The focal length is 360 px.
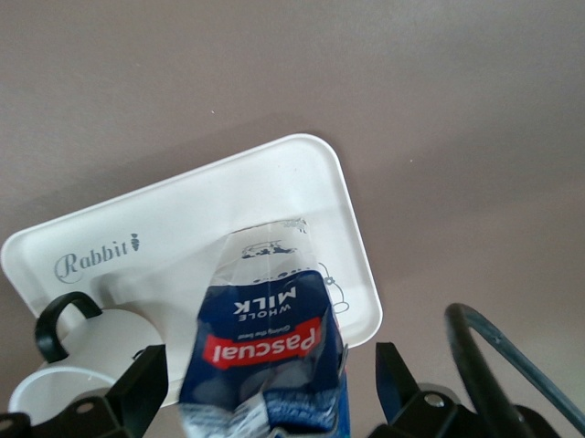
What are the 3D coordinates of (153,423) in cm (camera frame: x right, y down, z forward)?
(-15.5, 22.3, 38.4)

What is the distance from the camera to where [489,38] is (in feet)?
0.913

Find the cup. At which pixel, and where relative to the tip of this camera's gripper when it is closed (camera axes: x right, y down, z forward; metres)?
(92, 357), offset (-0.143, 0.045, 0.103)

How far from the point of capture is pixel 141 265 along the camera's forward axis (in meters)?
0.318

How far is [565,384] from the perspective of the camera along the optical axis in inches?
15.84

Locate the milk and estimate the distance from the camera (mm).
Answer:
[266, 338], 157 mm

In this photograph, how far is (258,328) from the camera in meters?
0.165

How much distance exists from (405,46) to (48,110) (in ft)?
0.934

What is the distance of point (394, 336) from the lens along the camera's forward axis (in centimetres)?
36.5

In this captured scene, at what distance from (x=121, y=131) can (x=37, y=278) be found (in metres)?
0.157

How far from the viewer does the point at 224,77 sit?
27.5 centimetres

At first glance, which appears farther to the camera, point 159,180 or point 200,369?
point 159,180

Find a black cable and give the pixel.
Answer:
(476, 370)

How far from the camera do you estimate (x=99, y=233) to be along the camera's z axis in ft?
1.005

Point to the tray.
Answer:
[275,182]

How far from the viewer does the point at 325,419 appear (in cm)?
12.4

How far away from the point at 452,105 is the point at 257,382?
26.7 centimetres

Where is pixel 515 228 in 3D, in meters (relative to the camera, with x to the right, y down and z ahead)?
(0.210, 0.008, 0.334)

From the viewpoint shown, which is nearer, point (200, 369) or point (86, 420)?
point (86, 420)

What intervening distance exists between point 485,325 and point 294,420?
0.311 meters
